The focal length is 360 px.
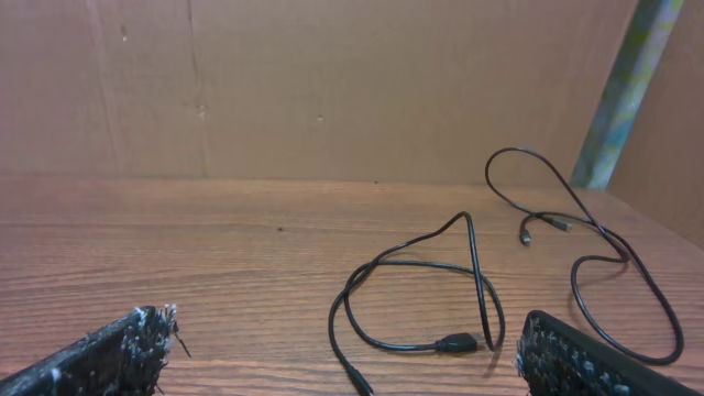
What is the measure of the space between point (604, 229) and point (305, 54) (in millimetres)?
519

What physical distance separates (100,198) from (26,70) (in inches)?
8.82

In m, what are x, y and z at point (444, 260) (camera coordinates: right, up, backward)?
(0.117, -0.078, -0.433)

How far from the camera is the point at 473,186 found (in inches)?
25.33

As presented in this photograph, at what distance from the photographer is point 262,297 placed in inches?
14.14

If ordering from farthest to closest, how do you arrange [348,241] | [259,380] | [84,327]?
[348,241], [84,327], [259,380]

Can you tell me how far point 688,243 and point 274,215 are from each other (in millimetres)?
592

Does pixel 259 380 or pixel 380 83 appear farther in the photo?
pixel 380 83

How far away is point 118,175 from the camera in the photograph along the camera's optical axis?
0.610 metres

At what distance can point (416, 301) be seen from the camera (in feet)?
1.199

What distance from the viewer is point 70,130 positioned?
57.5 centimetres

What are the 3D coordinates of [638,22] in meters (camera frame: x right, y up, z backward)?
(0.465, 0.279, -0.567)

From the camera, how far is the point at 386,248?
0.451 m

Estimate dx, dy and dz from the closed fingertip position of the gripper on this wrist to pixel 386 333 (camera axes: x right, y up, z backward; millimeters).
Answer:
(35, -90, -230)

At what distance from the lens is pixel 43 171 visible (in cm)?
60.0

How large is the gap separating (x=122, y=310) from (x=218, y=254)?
113mm

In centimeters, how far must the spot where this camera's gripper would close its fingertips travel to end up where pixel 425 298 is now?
29.5

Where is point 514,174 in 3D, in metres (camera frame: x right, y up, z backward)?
(0.301, 0.040, -0.647)

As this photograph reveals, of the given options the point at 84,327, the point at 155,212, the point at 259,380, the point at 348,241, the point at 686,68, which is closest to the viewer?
the point at 259,380

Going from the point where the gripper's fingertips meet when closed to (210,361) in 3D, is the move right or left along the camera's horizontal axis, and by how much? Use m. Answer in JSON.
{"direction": "left", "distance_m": 0.112}

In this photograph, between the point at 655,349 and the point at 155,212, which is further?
the point at 155,212

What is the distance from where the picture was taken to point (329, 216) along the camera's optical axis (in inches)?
20.40

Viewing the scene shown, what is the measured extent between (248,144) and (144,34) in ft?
0.711

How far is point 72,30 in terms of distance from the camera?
517 mm

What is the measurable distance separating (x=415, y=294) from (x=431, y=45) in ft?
1.255

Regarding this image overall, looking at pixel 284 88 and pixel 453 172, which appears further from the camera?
pixel 453 172

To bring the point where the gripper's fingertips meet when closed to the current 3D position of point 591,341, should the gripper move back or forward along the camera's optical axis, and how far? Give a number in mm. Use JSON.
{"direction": "back", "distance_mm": 22}
